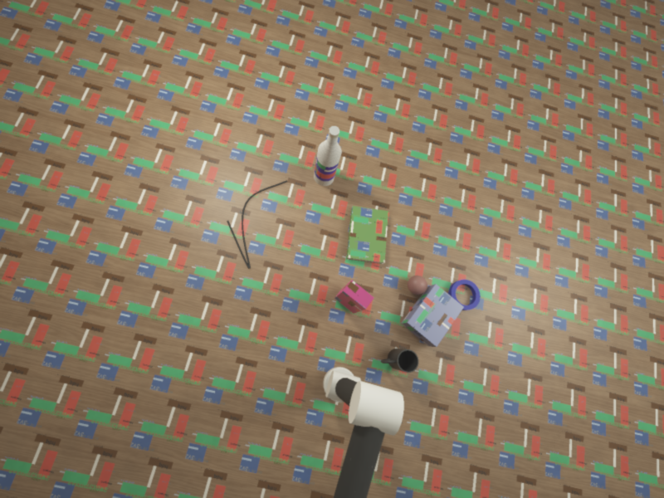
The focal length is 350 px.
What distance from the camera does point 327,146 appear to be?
3.509 ft

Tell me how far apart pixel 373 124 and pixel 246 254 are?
2.329ft

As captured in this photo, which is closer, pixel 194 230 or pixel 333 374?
pixel 333 374

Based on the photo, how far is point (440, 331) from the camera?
1.14m

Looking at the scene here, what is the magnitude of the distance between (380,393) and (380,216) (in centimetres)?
72.2

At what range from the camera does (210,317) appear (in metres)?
1.13

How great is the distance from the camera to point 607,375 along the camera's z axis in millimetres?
1245

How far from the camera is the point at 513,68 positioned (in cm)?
153.8

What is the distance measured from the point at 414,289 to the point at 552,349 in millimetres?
557

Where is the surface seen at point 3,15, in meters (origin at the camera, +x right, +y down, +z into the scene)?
(-1.222, -0.870, 1.298)

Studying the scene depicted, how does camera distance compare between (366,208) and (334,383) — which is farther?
(366,208)

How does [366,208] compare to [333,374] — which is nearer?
[333,374]

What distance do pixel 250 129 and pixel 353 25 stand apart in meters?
0.67

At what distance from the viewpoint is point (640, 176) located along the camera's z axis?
147.9 centimetres

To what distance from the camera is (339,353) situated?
115.0 centimetres

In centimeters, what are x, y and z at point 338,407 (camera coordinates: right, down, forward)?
(2.0, 50.3, 110.9)

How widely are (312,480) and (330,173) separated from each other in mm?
967

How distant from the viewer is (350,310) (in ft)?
3.83

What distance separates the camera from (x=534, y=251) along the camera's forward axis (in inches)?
52.34

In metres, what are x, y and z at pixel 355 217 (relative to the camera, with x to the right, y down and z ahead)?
(0.085, -0.111, 1.246)

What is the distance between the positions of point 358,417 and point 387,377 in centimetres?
54.6
